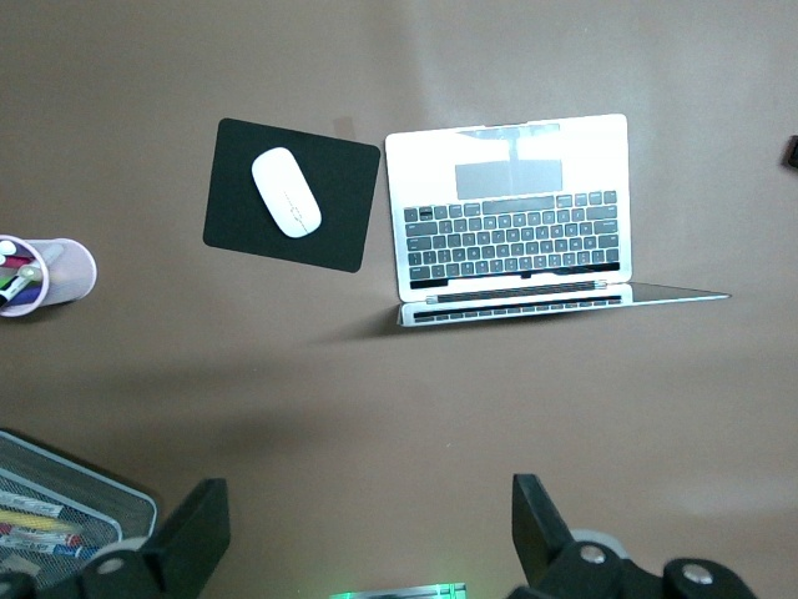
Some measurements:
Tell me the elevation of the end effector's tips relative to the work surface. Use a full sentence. The fingertips are 47.3 cm off the work surface.
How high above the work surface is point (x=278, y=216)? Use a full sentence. Relative to the work surface, the height of point (x=278, y=216) is 2.1 cm.
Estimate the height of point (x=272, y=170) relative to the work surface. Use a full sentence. Relative to the work surface, the height of point (x=272, y=170) is 2.1 cm.
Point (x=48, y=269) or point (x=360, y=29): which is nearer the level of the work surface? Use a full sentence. Of point (x=48, y=269) and point (x=360, y=29), point (x=360, y=29) is lower.
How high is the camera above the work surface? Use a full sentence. The lens's height over the work surface is 62.8 cm.
